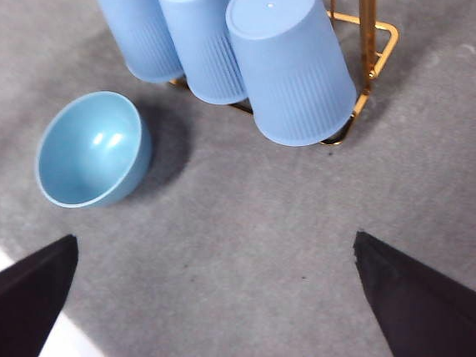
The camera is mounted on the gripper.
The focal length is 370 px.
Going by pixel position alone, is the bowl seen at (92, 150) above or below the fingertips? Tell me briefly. The bowl seen at (92, 150) appears above the fingertips in the picture.
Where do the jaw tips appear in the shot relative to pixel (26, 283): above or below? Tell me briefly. The jaw tips appear above pixel (26, 283) in the shot.
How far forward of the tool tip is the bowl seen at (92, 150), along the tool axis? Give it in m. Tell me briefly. Approximately 0.280 metres.
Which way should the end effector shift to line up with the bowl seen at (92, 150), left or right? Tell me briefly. Left, that's it.
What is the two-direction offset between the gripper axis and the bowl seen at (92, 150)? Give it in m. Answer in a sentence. It's 0.134 metres left and 0.071 metres down in the gripper's frame.
